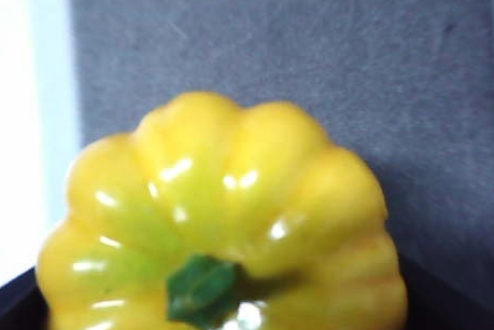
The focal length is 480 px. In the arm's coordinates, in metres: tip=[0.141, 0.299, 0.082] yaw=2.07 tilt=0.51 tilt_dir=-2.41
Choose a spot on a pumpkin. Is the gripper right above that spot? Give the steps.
Pumpkin: pixel (222, 248)
Where the gripper would land: (223, 266)
Offset right in the picture: about 0.003 m
Offset up in the picture: about 0.006 m
Picture right, in the arm's axes = (cos(yaw), sin(yaw)) = (cos(2.07), sin(2.07)) = (-0.479, 0.878)
Picture up, in the arm's axes = (-sin(yaw), cos(yaw)) = (-0.878, -0.479)
Move = offset right * picture right + offset up * picture up = 0.003 * (-0.479, 0.878) + 0.006 * (-0.878, -0.479) = (-0.007, 0.000) m
Target = tip + move = (0.141, 0.299) + (-0.007, 0.000) = (0.134, 0.299) m
Length of the move = sqrt((-0.007)^2 + 0.000^2) = 0.007 m
Lined up (within 0.02 m)? 0.007 < 0.02, so yes
